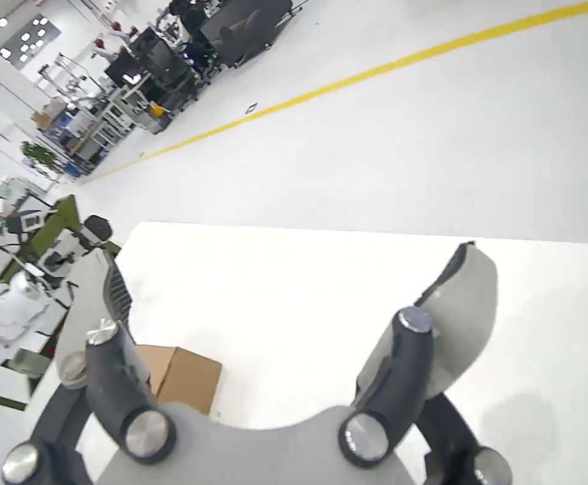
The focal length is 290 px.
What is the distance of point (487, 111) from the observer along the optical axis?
43.61 inches

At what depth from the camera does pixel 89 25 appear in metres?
3.693

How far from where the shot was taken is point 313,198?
1.347 m

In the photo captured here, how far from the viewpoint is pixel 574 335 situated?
0.208m

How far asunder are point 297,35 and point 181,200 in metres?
1.841

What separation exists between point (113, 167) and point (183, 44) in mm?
1667

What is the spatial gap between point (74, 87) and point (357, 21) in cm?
346.2

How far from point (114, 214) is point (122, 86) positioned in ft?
4.411

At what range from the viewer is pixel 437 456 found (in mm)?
84

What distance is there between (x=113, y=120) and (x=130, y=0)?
1.803 metres

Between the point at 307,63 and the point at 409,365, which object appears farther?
the point at 307,63

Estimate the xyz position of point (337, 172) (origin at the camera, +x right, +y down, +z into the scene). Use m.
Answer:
(0.214, -0.344, 1.361)

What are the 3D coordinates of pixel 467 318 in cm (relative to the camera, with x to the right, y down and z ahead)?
(4.8, 2.1, 8.2)

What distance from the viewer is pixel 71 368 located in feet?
0.256

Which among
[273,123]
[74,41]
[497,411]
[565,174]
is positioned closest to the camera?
[497,411]

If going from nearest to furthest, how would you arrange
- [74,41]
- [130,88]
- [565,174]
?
[565,174], [130,88], [74,41]

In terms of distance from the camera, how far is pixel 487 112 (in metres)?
1.108

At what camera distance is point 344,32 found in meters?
2.123

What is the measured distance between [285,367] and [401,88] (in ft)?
5.185

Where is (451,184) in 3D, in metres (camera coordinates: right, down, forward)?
(0.560, -0.211, 1.031)

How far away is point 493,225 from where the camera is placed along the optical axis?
2.896 feet

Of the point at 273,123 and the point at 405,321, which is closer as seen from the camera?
the point at 405,321

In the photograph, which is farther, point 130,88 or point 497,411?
point 130,88
